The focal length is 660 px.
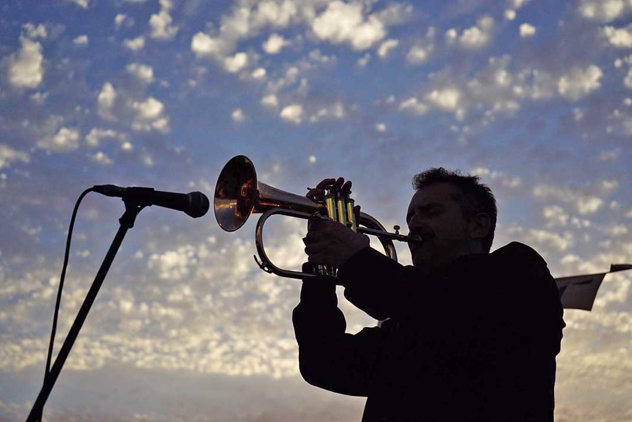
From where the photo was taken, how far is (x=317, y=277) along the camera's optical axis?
12.7 feet

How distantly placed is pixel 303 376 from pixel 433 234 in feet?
3.69

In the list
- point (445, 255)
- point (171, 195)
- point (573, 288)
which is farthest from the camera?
point (573, 288)

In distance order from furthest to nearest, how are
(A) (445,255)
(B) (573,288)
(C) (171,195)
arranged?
1. (B) (573,288)
2. (A) (445,255)
3. (C) (171,195)

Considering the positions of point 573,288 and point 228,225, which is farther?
point 573,288

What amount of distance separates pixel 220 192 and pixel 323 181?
72 cm

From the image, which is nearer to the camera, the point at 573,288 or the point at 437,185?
the point at 437,185

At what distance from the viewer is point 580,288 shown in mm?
9750

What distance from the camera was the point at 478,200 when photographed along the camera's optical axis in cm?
413

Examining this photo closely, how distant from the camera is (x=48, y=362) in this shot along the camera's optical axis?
2.84m

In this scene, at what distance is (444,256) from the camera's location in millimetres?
3881

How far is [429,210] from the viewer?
4023mm

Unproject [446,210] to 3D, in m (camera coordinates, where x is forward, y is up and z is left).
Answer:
(4.01, 0.00, -0.79)

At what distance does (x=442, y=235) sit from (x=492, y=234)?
1.45 ft

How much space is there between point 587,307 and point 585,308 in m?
0.05

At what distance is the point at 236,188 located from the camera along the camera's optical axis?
441cm

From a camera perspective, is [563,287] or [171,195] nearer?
[171,195]

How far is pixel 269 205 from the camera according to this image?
167 inches

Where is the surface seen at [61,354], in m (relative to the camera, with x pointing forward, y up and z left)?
(2.71, -0.58, 1.04)

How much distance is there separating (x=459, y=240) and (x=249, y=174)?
1403mm

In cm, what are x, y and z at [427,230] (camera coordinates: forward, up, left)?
(392, -11, -66)

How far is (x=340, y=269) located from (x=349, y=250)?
12cm

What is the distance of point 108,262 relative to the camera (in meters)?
2.84
